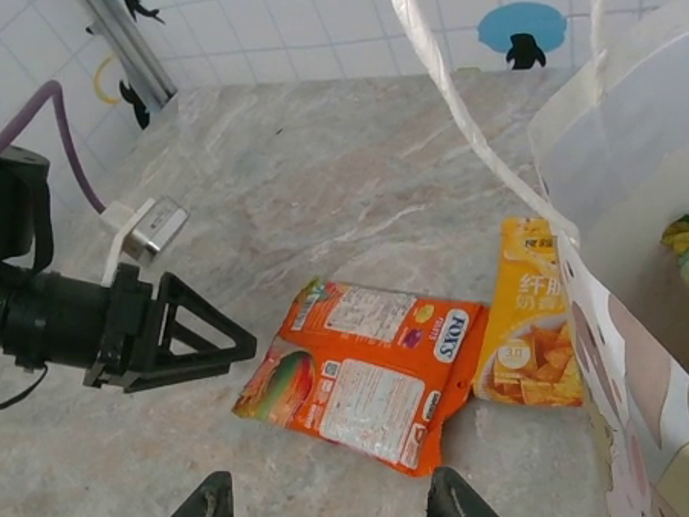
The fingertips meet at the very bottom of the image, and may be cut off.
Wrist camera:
The fingertips would come level with the orange packet at x=367, y=389 after a forward move of 0.270 metres.
Aligning the TCP with the orange packet at x=367, y=389 requires a shift to the right.
In the photo, the bag at x=650, y=435 is found to the right of the gripper.
